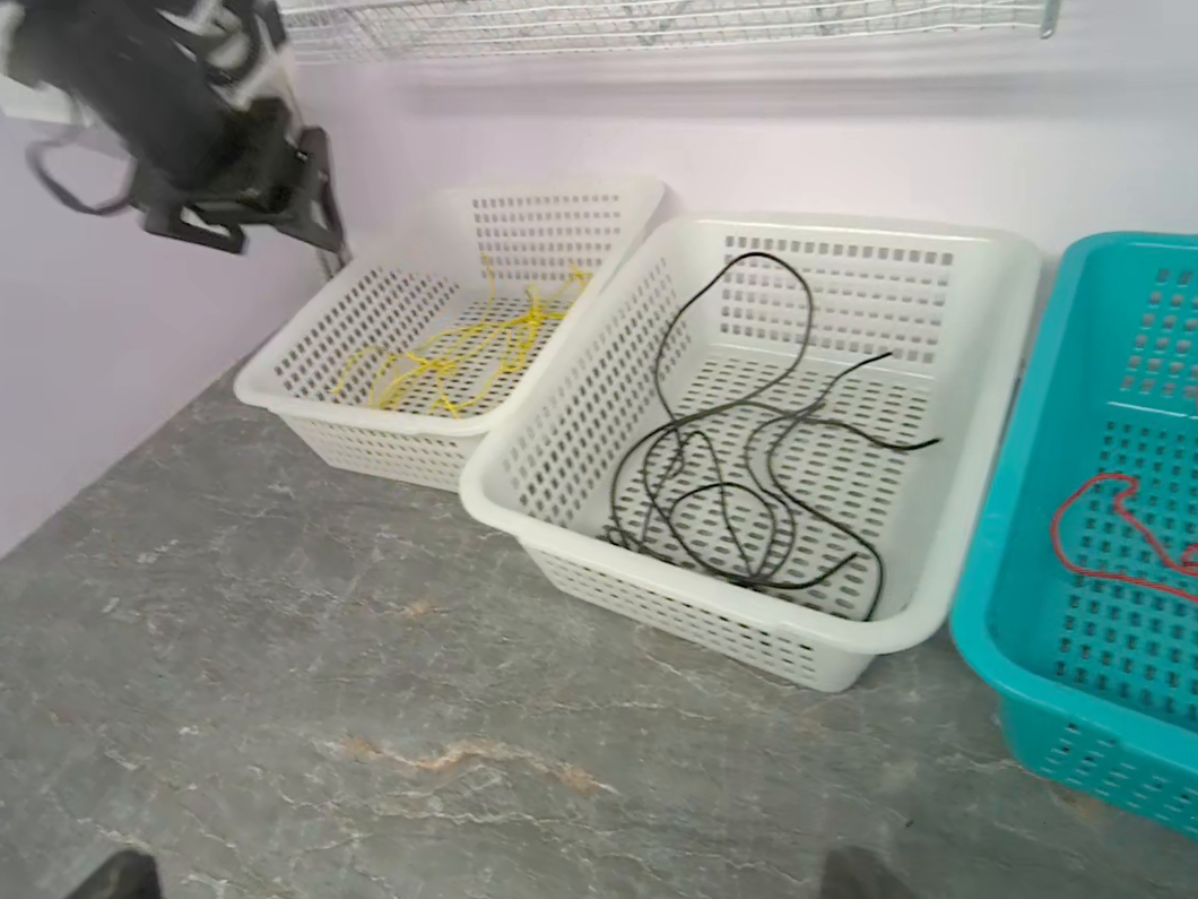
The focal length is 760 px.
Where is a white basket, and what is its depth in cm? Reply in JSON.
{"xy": [923, 294], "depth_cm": 55.2}
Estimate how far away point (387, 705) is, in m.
0.490
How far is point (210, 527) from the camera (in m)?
0.664
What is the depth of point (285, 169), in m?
0.455
